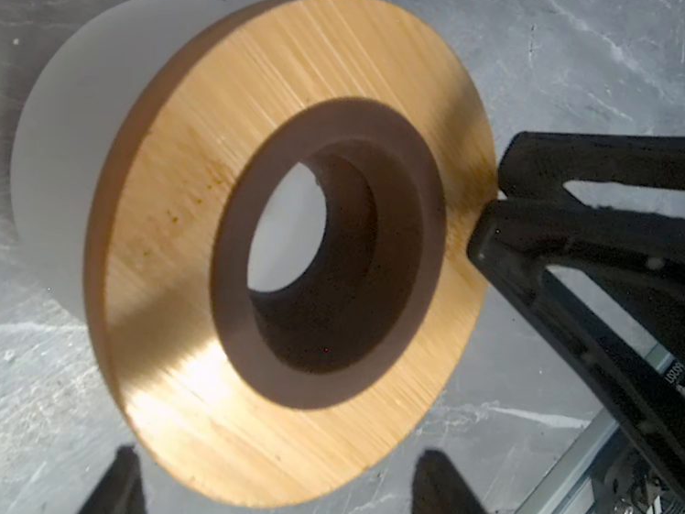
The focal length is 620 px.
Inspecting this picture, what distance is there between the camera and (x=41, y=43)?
0.166m

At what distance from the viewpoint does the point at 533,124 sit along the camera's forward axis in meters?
0.326

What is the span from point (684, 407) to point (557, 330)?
2.7 cm

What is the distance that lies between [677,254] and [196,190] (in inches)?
3.37

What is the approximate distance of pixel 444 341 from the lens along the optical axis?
15.7 centimetres

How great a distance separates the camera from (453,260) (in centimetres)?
15.3

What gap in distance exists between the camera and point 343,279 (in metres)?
0.148

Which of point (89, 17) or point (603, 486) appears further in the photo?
point (603, 486)

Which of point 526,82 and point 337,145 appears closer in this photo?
point 337,145

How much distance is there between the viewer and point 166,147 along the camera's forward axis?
0.324 feet

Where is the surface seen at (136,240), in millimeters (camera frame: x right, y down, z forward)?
(-34, -3, 100)

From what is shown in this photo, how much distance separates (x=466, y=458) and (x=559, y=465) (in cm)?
9.6

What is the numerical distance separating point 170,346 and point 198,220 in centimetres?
2.1

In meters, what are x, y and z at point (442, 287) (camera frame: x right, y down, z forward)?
(0.023, 0.005, 0.152)

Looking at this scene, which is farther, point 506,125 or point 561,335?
point 506,125

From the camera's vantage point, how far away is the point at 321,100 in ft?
0.380

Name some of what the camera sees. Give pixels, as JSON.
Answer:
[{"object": "wooden ring", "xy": [186, 208]}]

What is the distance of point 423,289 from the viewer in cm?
14.7
